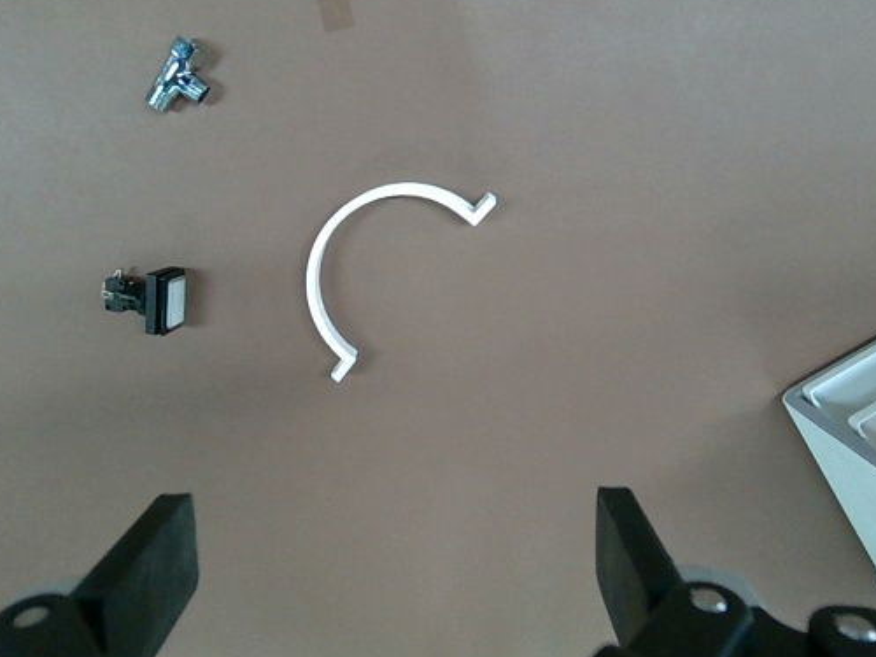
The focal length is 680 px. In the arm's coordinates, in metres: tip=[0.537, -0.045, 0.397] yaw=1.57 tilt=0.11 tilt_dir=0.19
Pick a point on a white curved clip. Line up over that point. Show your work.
White curved clip: pixel (468, 212)
Going straight down, the gripper lands at: (419, 230)
Gap right in the picture ≈ 0.040 m
Gap up in the picture ≈ 0.017 m
Picture right, in the arm's axes = (cos(yaw), sin(yaw)) = (cos(1.57), sin(1.57)) = (0.001, 1.000)
Picture up, in the arm's axes = (-sin(yaw), cos(yaw)) = (-1.000, 0.001)
Move = gap right × picture right + gap up × picture up = 0.040 × (0.001, 1.000) + 0.017 × (-1.000, 0.001) = (-0.017, 0.040) m
Goal = tip + move = (0.537, -0.045) + (-0.017, 0.040) = (0.520, -0.005) m
Length of the move = √((-0.017)² + 0.040²) = 0.043 m
Lined up to begin with (within 0.02 m)? 0.043 ≥ 0.02, so no
